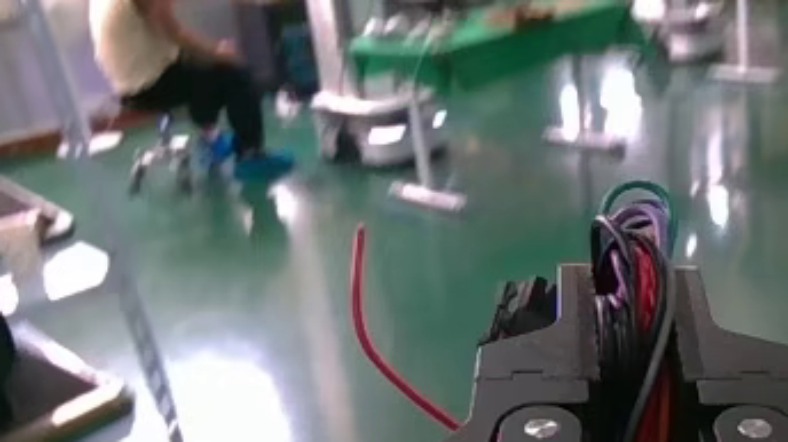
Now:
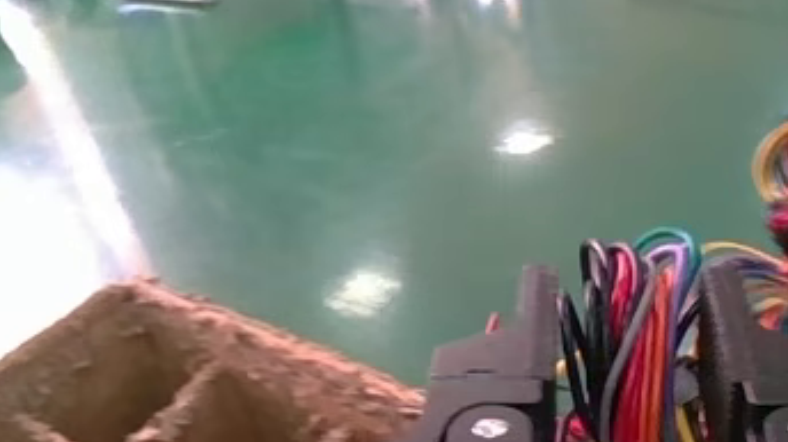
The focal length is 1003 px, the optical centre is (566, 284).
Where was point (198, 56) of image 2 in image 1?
[446, 261]
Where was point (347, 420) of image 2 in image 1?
out of view
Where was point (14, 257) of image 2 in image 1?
out of view
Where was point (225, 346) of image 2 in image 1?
out of view
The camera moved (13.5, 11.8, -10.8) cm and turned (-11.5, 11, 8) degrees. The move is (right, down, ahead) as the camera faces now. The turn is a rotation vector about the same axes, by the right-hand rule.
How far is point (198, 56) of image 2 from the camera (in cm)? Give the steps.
Same point in image 1: (446, 261)
Lens distortion: small
With the camera's turn undone = (446, 261) rotated by (11.5, -11, -8) degrees = (221, 83)
Shift in y = 83 - 56 = 27 px
Pixels from centre = 83 - 284 = -201 px
Depth = (focal length * move down - pixels from centre * move ahead) / shift = (1003 * 11.8 - (-201) * (-10.8)) / 27 = (11835.4 - 2170.8) / 27 = 9664.6 / 27 = 357.9 cm
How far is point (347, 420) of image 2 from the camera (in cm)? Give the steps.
Same point in image 1: out of view, so can't triangulate
Depth ~ 51.5 cm
